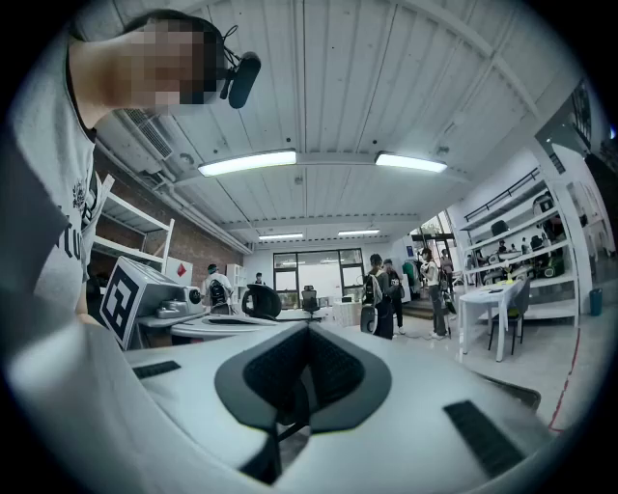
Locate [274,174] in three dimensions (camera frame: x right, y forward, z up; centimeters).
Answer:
(-52.3, 208.8, 111.0)

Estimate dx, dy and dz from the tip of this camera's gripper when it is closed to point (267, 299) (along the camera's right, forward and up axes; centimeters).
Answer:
(-17.7, 51.9, -19.2)

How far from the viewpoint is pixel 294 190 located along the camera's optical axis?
2.475 meters

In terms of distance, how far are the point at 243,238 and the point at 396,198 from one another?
3958 mm

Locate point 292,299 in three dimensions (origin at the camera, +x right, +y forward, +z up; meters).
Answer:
(-0.462, 3.931, -1.513)

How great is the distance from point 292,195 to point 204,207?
6.298ft

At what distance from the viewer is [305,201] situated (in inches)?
109.54

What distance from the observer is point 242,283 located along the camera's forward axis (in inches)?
153.94

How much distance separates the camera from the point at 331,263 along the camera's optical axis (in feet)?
13.283

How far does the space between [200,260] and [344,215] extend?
3.427 m

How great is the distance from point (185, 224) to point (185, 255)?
62.3 centimetres

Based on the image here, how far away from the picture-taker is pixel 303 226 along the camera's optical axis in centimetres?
342.5

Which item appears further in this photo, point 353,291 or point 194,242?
point 353,291

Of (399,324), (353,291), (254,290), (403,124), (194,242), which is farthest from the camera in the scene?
(353,291)

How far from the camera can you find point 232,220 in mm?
3301

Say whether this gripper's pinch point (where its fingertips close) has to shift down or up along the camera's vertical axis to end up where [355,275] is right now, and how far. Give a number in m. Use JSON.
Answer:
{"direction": "down", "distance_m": 0.763}

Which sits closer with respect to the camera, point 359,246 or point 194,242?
point 194,242

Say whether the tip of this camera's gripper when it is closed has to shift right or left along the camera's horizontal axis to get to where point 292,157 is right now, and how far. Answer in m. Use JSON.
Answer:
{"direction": "left", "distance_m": 0.169}

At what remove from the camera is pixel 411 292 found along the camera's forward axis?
3.289 metres

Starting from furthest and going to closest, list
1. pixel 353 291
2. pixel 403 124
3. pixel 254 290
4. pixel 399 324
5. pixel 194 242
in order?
pixel 353 291, pixel 194 242, pixel 399 324, pixel 403 124, pixel 254 290

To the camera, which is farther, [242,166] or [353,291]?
[353,291]

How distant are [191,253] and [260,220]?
1713 millimetres

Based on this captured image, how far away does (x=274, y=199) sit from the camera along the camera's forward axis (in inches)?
106.03

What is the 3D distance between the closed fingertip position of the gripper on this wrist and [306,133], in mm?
1920

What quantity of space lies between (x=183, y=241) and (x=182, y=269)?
103.7 centimetres

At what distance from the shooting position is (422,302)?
2.818 m

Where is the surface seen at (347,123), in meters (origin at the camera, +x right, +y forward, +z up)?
(0.432, 1.317, 1.378)
